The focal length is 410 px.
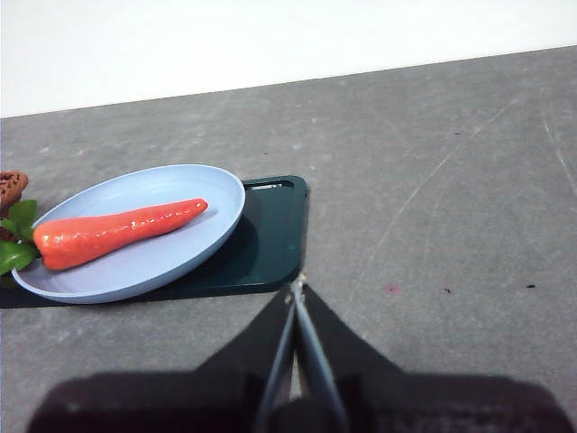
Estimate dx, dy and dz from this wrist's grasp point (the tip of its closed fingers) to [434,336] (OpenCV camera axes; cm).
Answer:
(8.4, 4.5, 12.6)

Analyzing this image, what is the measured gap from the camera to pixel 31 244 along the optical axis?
33.2cm

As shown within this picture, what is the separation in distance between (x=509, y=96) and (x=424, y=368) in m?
0.436

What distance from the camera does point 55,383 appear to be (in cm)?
26.5

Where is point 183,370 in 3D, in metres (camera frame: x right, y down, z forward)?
(-0.071, 0.098, 0.259)

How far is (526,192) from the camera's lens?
35.4 centimetres

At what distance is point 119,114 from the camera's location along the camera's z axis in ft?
2.398

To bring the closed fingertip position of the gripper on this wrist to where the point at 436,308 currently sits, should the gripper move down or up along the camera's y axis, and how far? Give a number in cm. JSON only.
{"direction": "down", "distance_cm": 3.1}

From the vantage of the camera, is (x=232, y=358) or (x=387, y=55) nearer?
(x=232, y=358)

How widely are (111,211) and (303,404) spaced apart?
0.372 m

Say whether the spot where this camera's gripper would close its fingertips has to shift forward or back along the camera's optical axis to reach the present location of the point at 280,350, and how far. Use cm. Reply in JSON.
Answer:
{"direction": "back", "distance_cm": 3.2}

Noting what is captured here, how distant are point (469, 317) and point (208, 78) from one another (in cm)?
64.6

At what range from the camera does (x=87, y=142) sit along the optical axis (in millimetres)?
636

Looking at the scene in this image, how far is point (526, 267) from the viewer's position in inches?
11.16

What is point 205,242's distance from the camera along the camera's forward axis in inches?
13.78

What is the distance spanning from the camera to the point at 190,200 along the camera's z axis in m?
0.374

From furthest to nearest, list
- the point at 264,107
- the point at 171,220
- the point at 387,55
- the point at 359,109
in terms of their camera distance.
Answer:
1. the point at 387,55
2. the point at 264,107
3. the point at 359,109
4. the point at 171,220

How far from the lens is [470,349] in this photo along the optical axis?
239mm

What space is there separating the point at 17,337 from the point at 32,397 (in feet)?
0.215

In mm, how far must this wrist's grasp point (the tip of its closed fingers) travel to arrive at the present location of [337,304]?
166

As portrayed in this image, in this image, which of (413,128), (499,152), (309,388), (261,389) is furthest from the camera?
(413,128)

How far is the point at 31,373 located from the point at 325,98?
1.690ft

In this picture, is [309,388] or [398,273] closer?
[309,388]

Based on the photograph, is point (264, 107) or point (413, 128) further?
point (264, 107)

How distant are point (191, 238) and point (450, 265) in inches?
8.41

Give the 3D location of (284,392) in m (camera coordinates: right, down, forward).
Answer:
(-0.003, 0.045, 0.104)

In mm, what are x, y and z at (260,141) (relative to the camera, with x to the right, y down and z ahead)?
(-47, -98, 539)
